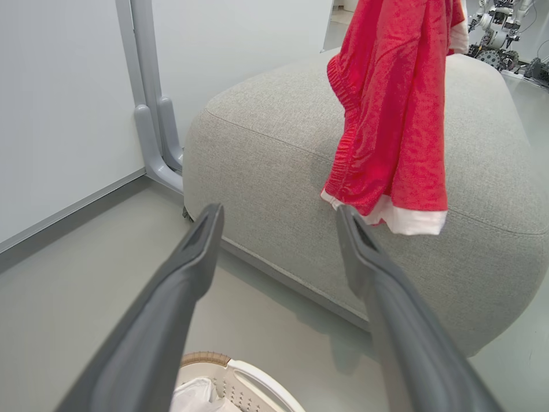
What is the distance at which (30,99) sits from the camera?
47.6 centimetres

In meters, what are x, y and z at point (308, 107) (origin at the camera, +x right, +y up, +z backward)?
(0.054, 0.156, -0.448)

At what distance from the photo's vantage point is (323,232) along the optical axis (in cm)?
40.2

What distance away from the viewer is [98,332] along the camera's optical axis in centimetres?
48.7

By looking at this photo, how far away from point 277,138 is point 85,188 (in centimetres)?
48.9

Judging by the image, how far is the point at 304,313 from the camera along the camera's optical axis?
0.562 m

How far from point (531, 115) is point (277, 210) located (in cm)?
209.2

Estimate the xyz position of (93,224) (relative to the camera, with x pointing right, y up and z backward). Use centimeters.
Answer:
(-44.6, -4.6, -68.1)

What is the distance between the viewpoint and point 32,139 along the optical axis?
502 mm

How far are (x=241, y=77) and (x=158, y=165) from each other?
1.359 ft

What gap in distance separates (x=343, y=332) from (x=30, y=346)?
1.853 ft

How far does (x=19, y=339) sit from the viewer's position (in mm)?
459

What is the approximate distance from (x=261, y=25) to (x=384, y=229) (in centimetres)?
82.7

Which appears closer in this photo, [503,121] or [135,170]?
[503,121]

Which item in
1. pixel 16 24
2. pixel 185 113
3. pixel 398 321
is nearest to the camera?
pixel 398 321

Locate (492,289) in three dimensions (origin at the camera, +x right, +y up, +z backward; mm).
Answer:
(259, -98, -322)

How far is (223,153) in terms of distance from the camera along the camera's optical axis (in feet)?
1.472

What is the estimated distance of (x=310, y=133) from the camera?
16.12 inches

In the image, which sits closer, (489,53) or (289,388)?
(289,388)

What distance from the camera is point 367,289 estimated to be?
0.090m

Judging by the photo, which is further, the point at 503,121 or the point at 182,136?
the point at 182,136

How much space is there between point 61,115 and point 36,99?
0.049 metres

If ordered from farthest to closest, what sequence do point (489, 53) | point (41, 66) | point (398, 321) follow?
point (489, 53)
point (41, 66)
point (398, 321)
